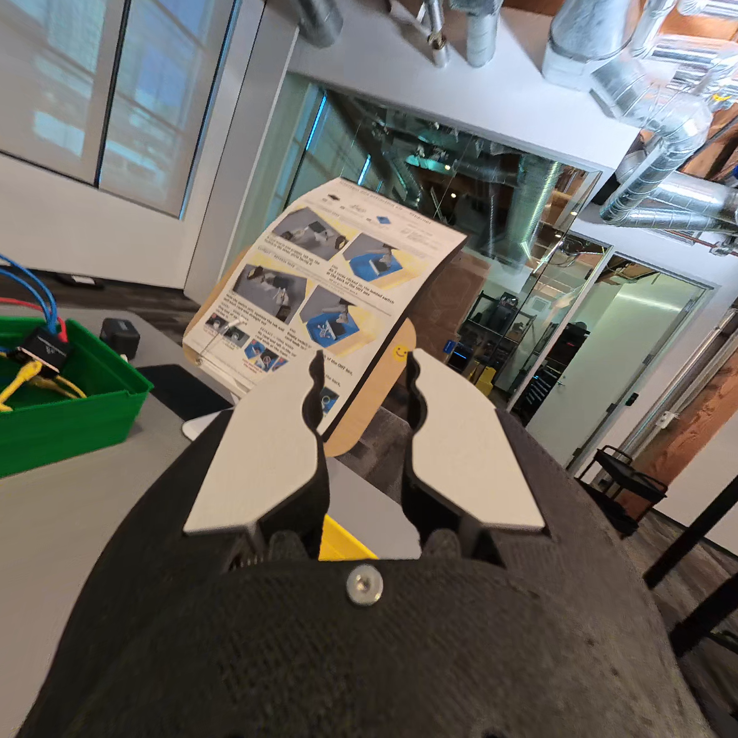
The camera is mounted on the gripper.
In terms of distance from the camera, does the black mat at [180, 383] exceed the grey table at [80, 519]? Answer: yes
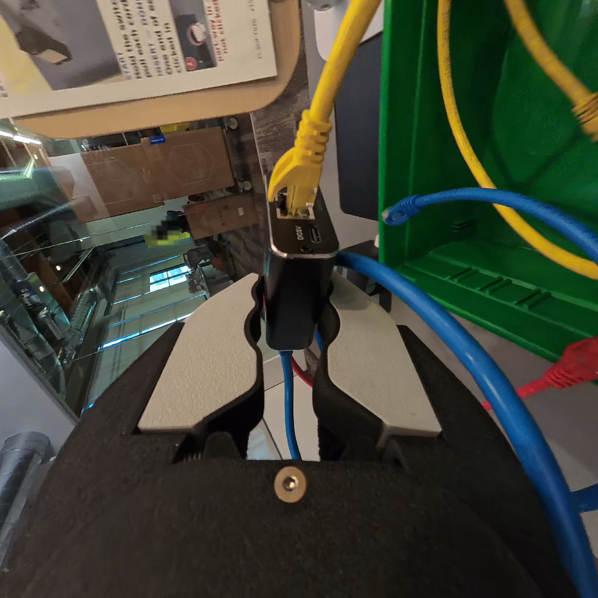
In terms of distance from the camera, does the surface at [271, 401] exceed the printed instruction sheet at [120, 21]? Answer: yes
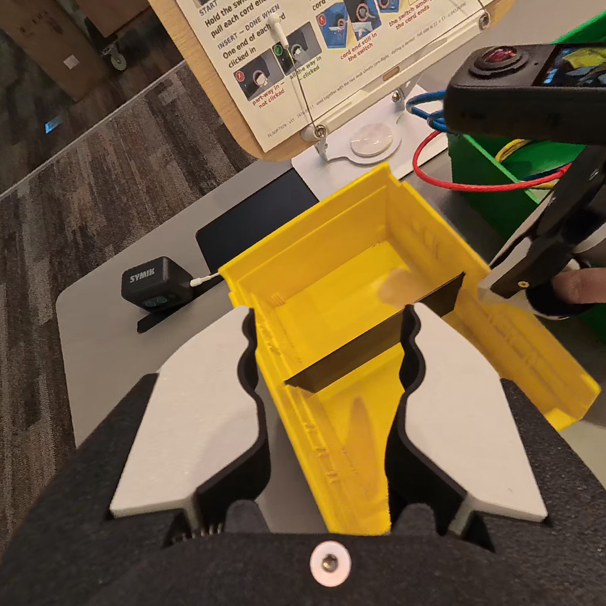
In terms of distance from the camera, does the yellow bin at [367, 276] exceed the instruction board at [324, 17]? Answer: yes
